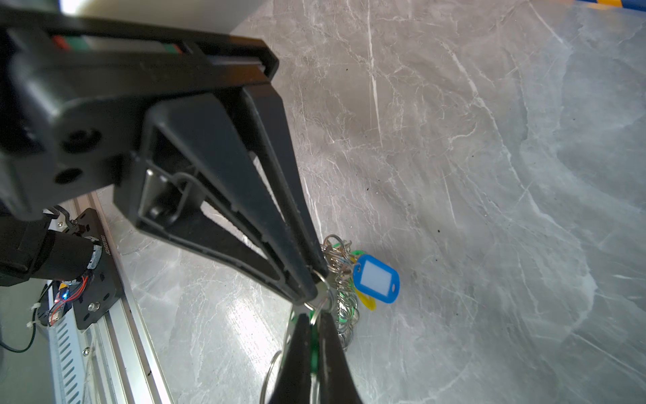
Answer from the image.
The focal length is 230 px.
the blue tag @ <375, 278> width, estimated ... 2.2cm.
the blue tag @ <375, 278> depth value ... 14.9cm.
